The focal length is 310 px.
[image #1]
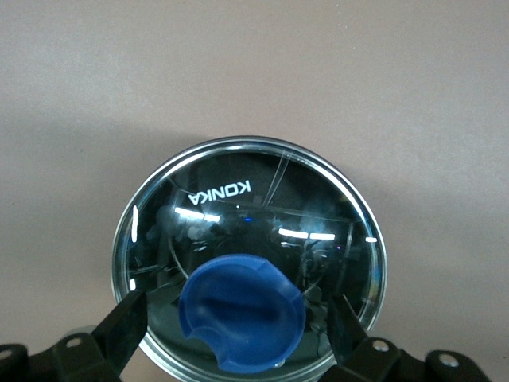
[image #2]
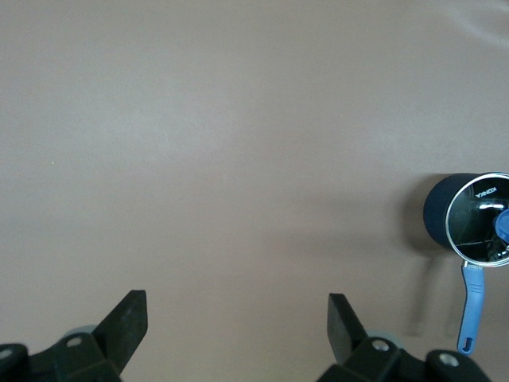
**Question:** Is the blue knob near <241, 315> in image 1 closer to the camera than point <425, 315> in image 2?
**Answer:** Yes

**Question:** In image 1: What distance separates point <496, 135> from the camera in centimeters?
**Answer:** 25.8cm

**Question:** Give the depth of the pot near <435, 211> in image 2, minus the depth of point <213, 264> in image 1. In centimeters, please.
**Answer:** 44.6cm

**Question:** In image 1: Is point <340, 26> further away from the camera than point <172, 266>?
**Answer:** Yes

